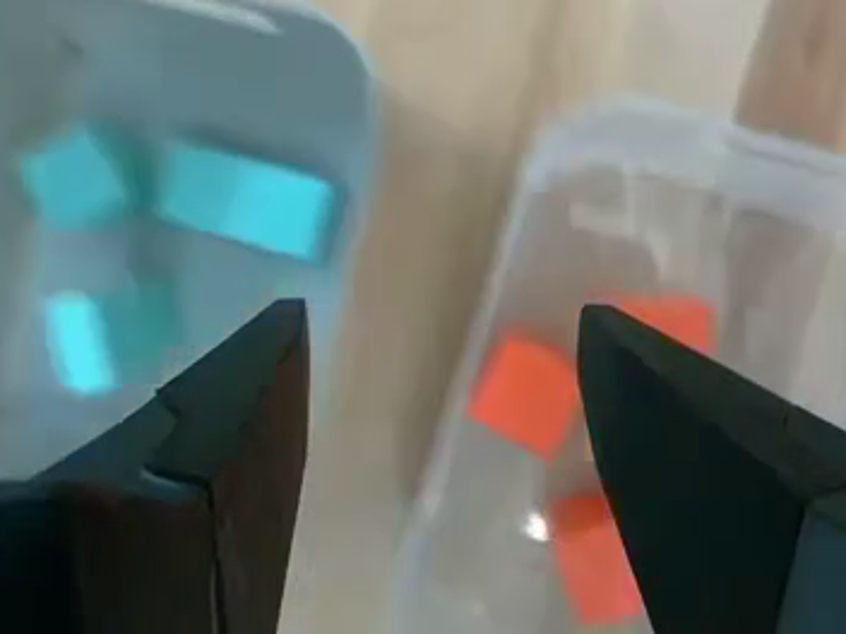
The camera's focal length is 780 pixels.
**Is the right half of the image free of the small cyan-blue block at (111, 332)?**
Yes

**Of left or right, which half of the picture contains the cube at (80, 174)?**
Left

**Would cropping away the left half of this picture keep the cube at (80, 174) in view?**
No

